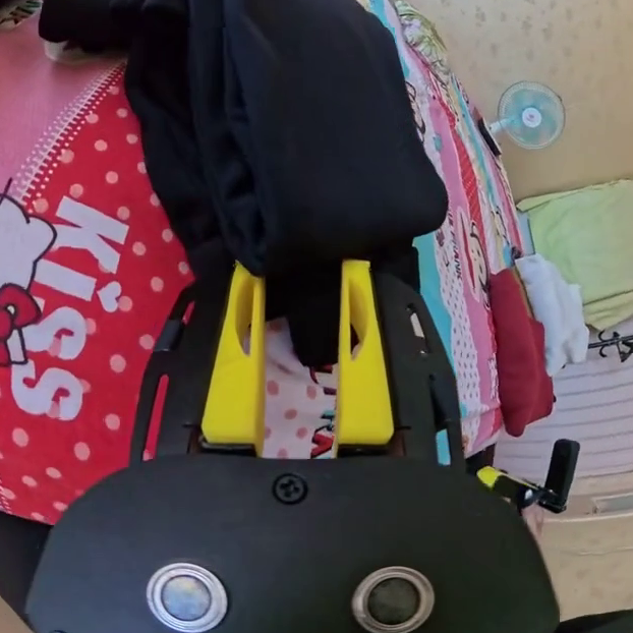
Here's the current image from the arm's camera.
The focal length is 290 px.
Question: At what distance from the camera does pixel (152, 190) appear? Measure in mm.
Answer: around 147 mm

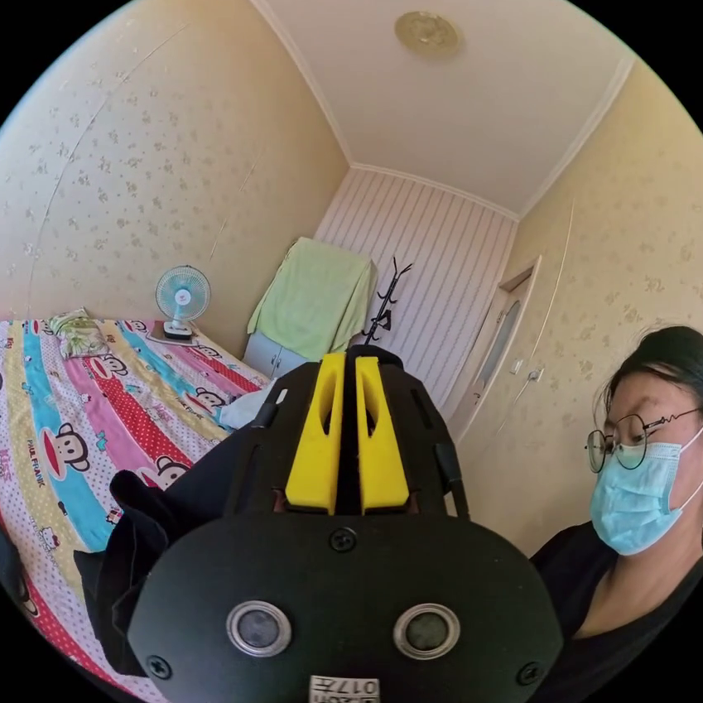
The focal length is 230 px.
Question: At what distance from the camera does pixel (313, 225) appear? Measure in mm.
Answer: around 2429 mm

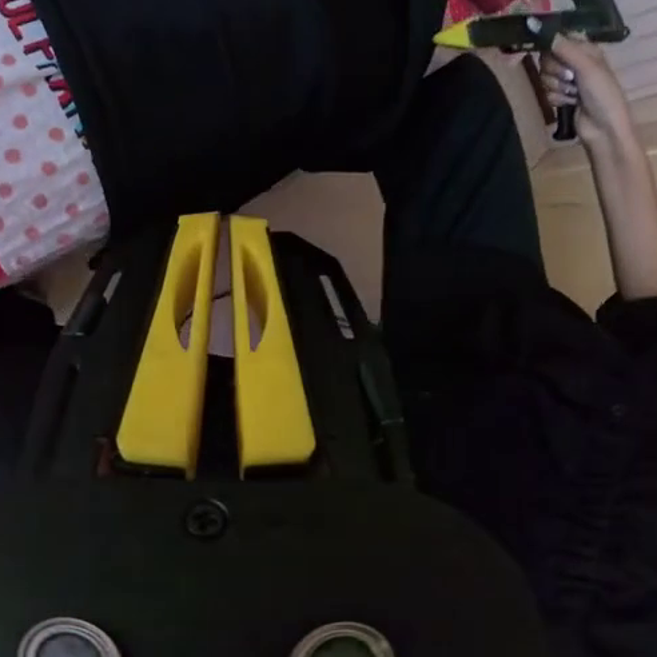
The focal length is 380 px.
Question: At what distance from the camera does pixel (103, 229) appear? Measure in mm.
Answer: around 212 mm

